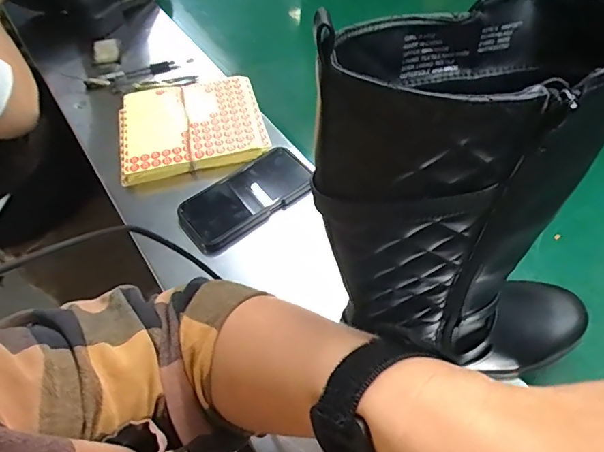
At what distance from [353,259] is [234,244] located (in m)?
0.298

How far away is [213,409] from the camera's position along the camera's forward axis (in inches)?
10.29

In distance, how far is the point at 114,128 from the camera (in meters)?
0.683

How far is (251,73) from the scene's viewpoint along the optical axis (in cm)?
100.1

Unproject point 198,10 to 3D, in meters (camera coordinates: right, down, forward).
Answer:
(-0.173, -0.359, 0.762)

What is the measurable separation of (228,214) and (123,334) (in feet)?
0.994

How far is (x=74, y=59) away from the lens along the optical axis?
85.5 centimetres

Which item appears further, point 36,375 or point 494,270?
point 494,270

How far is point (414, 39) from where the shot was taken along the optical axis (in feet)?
0.721

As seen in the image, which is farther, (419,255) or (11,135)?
(11,135)

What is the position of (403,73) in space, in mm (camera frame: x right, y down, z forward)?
(51, -76, 229)

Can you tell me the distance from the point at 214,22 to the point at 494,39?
690 mm

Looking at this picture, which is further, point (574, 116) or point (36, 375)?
point (36, 375)

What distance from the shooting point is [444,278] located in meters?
0.288

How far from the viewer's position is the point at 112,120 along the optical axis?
0.680 meters

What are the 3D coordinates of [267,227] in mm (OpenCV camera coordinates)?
(-43, 1, 568)

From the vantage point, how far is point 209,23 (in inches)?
31.68

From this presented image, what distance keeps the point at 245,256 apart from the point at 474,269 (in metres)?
0.337

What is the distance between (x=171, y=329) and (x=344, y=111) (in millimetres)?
170

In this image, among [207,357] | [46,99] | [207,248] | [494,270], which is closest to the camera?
[207,357]

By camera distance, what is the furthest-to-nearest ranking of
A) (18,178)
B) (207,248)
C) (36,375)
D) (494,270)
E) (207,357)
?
(18,178) → (207,248) → (494,270) → (207,357) → (36,375)

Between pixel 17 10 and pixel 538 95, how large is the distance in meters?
0.839

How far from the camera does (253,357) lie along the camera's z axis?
247 millimetres
